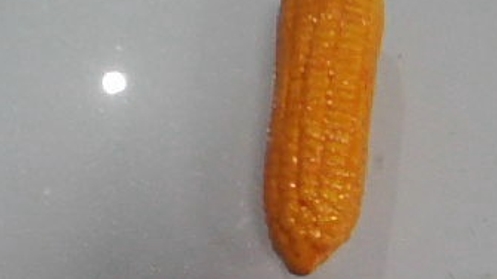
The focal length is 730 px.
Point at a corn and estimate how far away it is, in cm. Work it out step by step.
Location: (330, 31)
Endpoints: (271, 113), (370, 122)
Size in the image = sqrt((370 - 271)**2 + (122 - 113)**2) = 99 px
True size ~ 3.8 cm
Depth = focal length * true size / size in the image = 730 * 3.8 / 99 = 28.0 cm
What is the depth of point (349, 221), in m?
0.273
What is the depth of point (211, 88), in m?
0.338
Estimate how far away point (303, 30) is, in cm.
29.5
